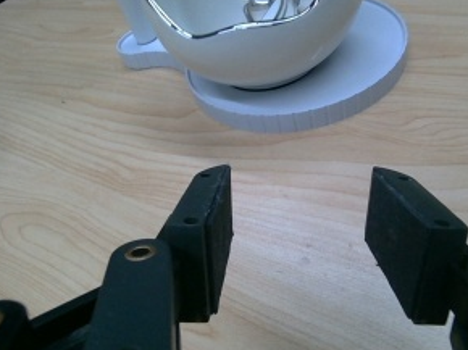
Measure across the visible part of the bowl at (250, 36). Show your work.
Real size ~ 10.8 cm
Opposite edges: (158, 38), (342, 38)
Apparent size = 342 - 158 = 184 px
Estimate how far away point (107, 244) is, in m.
0.198
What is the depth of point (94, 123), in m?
0.276
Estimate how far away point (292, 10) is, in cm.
23.7
